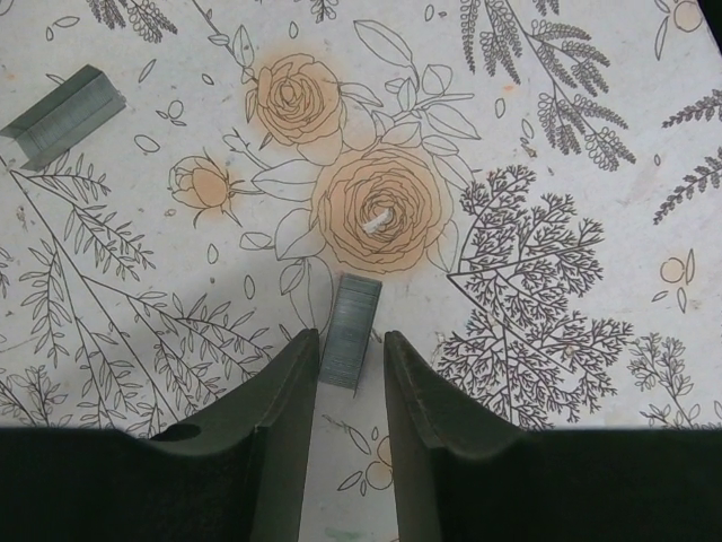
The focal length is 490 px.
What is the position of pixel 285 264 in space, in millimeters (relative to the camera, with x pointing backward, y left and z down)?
(-152, 23, -2)

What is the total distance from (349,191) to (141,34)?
7.9 centimetres

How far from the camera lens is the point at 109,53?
148mm

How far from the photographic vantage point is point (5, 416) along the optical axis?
0.530 feet

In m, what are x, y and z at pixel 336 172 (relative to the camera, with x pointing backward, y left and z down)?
(-0.148, 0.007, -0.030)

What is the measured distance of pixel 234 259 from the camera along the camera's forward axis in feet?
0.501

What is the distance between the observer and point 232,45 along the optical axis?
14.6cm

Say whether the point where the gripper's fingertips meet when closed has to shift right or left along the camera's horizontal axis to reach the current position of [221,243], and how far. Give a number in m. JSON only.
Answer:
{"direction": "left", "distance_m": 0.041}

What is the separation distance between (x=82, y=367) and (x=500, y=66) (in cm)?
16.3

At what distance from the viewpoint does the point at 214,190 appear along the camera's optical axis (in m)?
0.151

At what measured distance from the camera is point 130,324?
0.156 m

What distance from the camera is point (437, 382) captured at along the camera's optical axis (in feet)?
0.324

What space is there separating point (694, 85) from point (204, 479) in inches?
6.48

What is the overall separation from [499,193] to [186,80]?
10.1cm

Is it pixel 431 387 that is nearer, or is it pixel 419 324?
pixel 431 387

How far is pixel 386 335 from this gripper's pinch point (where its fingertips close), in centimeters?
1.4

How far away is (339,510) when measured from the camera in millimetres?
159

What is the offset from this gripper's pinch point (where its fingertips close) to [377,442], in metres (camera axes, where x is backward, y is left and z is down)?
(-0.007, -0.008, 0.035)

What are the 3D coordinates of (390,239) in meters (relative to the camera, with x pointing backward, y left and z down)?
(-0.150, -0.009, -0.009)

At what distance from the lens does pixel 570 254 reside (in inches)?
5.80

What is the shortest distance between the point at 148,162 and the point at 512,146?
112 millimetres

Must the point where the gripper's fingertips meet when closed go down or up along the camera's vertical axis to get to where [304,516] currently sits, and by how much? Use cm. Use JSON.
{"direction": "down", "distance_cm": 6.1}

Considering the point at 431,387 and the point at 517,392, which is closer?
the point at 431,387

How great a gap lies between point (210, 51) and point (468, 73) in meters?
0.078
